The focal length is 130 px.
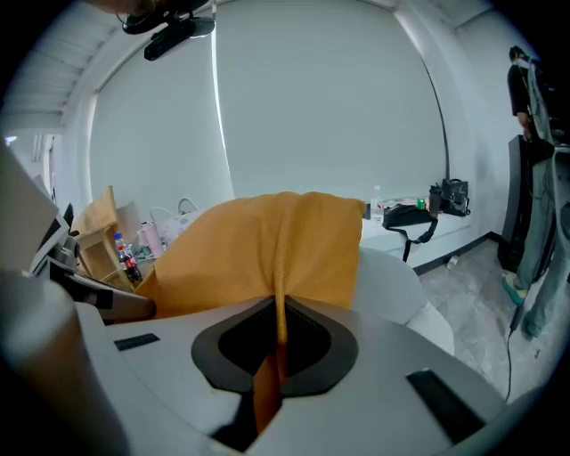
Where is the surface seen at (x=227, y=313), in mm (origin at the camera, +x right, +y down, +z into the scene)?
(-36, 55, 74)

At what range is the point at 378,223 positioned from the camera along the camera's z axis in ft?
2.207

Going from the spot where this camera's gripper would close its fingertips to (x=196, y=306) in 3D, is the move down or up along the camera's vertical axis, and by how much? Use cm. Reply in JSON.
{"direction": "down", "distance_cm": 2.9}

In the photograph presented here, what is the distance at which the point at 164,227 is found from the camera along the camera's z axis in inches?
25.82

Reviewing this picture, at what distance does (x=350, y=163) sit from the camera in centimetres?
67.7

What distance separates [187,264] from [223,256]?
0.163 ft

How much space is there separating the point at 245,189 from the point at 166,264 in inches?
25.33

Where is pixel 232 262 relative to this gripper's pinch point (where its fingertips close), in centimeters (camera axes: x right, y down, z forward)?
(-4.5, -1.9, 2.1)

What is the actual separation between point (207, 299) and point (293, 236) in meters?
0.108

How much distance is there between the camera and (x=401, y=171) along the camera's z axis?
2.236ft

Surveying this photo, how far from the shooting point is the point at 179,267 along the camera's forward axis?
0.435ft

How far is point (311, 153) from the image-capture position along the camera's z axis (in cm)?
66.2

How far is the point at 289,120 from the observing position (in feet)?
1.981

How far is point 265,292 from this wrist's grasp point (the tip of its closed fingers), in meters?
0.013

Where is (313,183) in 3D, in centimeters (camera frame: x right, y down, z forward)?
(16.6, -24.7, 71.4)

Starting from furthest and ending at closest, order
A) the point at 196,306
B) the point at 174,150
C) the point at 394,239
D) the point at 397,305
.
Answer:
the point at 174,150
the point at 394,239
the point at 397,305
the point at 196,306

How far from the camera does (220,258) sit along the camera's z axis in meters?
0.130

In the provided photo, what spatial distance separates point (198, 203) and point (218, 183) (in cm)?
20.4

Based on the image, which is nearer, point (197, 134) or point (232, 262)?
point (232, 262)

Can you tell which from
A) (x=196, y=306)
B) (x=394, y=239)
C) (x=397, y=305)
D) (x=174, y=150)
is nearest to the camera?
(x=196, y=306)

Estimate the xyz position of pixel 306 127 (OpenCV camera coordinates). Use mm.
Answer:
(123, -540, 616)

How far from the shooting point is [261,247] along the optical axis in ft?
0.427

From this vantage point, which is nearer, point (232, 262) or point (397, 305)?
point (232, 262)

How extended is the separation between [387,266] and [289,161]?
0.649 meters

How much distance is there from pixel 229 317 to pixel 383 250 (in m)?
0.776

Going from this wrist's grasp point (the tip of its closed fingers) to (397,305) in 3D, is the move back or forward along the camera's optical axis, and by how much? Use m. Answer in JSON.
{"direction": "forward", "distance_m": 0.108}

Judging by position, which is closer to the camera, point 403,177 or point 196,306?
point 196,306
